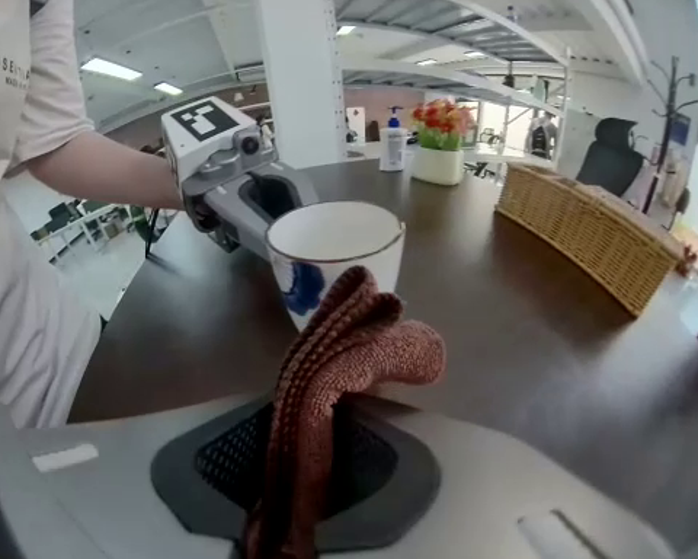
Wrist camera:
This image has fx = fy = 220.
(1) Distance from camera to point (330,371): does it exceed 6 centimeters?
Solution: Yes.
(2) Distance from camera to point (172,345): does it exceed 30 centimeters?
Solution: No.
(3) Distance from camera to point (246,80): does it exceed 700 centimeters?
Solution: No.
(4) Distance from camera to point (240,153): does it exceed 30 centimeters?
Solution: No.
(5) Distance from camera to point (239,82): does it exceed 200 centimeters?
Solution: Yes.
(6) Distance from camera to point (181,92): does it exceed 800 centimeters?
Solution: No.
